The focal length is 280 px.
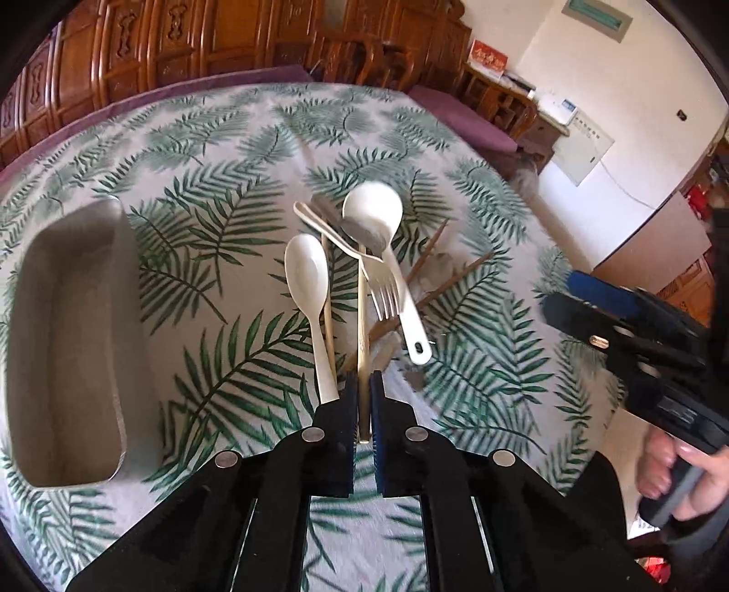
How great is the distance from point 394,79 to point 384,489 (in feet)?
3.043

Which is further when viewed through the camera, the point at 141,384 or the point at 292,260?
the point at 292,260

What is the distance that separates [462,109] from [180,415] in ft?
4.458

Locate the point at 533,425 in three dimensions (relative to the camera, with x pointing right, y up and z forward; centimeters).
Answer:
(15.5, -10.6, 20.7)

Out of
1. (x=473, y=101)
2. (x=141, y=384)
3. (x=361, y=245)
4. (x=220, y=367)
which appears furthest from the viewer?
(x=473, y=101)

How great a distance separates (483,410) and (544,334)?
0.132 meters

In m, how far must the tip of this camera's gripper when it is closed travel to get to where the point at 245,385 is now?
0.086

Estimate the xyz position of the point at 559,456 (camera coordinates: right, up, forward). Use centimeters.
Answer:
(19.1, -14.3, 19.7)

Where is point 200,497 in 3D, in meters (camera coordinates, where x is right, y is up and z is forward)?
(-0.042, -0.048, 0.051)

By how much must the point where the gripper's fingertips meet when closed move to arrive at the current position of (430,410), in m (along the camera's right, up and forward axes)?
(0.049, -0.039, 0.062)

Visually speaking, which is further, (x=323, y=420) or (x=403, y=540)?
(x=403, y=540)

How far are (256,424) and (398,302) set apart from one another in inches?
5.11

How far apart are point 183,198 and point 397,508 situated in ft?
1.073

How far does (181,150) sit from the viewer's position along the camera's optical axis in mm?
260

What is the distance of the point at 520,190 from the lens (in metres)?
1.429

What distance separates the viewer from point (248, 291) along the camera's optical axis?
0.652 ft

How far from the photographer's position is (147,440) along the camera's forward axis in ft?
0.360

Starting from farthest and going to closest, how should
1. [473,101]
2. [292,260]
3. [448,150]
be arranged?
[473,101], [448,150], [292,260]

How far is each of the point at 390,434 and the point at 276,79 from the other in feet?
3.532

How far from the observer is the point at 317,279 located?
0.206 metres

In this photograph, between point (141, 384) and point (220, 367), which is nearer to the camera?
point (141, 384)

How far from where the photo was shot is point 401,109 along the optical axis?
47.6cm

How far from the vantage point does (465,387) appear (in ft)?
0.685

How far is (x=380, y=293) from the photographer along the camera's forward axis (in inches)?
7.84

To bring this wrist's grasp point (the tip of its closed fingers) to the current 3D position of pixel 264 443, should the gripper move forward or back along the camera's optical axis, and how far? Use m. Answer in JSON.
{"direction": "forward", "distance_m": 0.022}

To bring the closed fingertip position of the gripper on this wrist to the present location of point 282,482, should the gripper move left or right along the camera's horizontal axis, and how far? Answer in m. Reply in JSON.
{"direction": "left", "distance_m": 0.021}

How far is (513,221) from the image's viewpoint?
361mm
